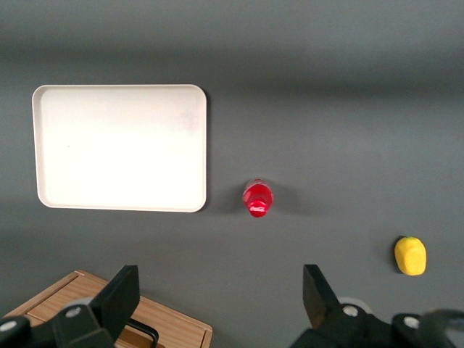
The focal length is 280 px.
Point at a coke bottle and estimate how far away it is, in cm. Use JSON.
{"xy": [257, 197], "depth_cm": 43.2}
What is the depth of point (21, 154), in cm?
61.3
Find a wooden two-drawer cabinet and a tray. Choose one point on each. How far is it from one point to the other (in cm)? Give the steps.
Wooden two-drawer cabinet: at (164, 317), depth ≈ 59.3 cm
Tray: at (121, 146), depth ≈ 59.9 cm
Offset in the image plane ≈ 37.8 cm
Depth offset = 59.9 - 59.3 = 0.6 cm
Straight-line distance = √(offset in the image plane² + depth offset²) = √(37.8² + 0.6²) = 37.8 cm
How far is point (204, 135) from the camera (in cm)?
58.6
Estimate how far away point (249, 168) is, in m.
0.589
